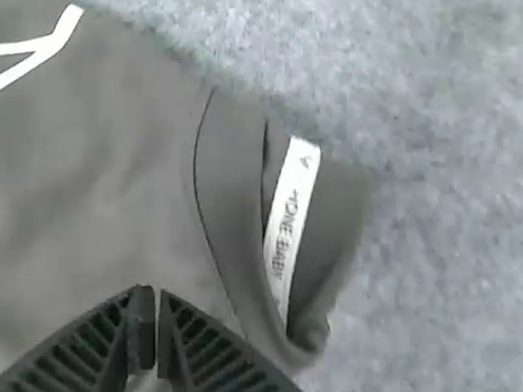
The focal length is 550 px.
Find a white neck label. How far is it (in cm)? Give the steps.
Pixel: (289, 227)
Edge pixels: (272, 298), (303, 139)
Apparent span = √((303 - 272)² + (298 - 139)²) = 162 px
Actual span ≈ 5.4 cm
Depth = focal length × actual span / apparent span = 550 × 5.4 / 162 = 18.3 cm
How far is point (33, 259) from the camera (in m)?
0.175
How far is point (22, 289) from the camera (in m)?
0.175
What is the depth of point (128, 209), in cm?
17.5
